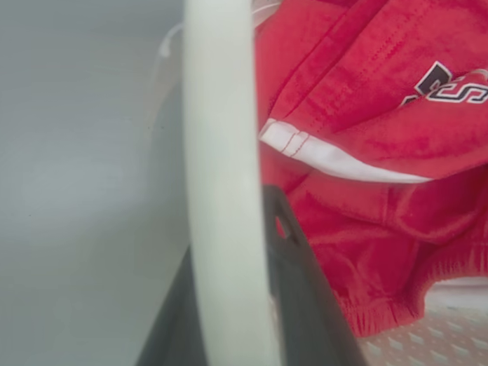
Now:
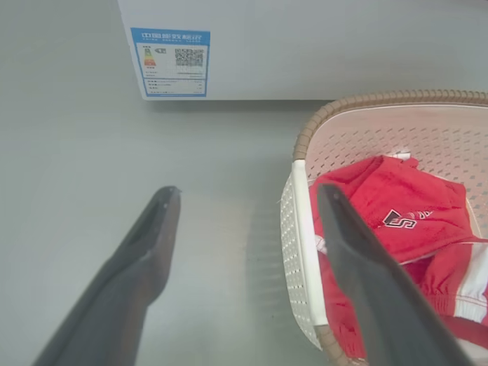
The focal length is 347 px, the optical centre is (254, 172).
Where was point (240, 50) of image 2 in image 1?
out of view
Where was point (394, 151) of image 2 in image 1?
out of view
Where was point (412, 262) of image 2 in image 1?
[468, 169]
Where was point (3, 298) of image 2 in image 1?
out of view
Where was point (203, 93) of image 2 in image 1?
out of view
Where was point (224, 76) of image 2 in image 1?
out of view
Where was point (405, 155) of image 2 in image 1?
out of view
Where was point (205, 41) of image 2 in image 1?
out of view
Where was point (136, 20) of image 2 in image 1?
out of view
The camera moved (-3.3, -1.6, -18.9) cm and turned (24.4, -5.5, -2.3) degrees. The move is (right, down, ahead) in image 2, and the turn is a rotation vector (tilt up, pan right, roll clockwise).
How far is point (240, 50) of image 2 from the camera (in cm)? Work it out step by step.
Same point in image 1: out of view, so can't triangulate
Estimated depth ≈ 33.1 cm
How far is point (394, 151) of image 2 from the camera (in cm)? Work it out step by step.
Same point in image 1: out of view, so can't triangulate
Estimated depth ≈ 39.7 cm
